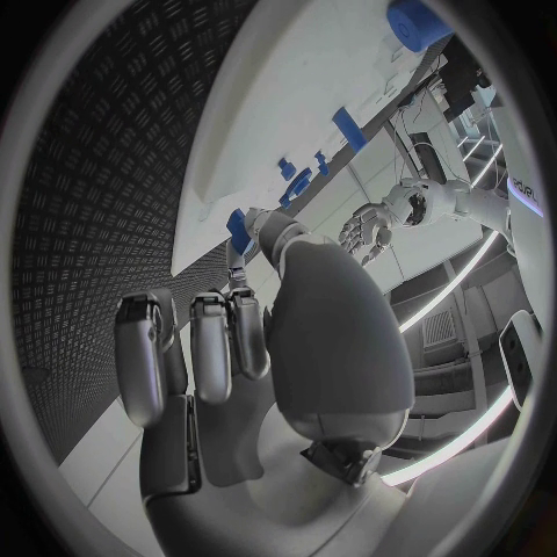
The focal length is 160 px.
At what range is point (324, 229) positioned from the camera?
1505 millimetres

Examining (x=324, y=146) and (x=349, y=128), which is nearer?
(x=349, y=128)

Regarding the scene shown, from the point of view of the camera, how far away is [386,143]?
929 millimetres

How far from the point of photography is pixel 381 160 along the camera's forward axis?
1017mm

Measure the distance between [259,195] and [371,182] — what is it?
1425 millimetres

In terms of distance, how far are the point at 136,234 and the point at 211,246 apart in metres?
0.131

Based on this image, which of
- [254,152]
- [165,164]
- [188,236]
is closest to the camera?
[165,164]

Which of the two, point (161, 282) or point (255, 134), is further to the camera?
point (161, 282)

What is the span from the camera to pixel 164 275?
0.163m

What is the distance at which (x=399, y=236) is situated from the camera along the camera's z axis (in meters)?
1.193

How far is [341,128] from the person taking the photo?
0.112 m

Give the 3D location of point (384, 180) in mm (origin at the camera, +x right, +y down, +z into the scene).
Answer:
(974, -683, 1069)

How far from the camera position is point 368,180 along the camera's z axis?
1.142 metres

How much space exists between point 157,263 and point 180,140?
10.8 centimetres

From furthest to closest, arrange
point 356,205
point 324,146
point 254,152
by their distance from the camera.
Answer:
point 356,205 > point 324,146 > point 254,152

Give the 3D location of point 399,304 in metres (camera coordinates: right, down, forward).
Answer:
(2.272, 0.383, 2.270)

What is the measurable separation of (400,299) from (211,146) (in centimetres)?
326.3

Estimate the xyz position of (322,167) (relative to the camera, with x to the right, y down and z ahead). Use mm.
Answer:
(106, -193, 302)

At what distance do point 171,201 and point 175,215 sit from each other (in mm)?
17

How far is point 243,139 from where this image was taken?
74 mm

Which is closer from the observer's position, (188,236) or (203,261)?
(188,236)

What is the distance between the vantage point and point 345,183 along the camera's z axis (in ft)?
4.124

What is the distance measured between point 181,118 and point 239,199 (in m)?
0.106
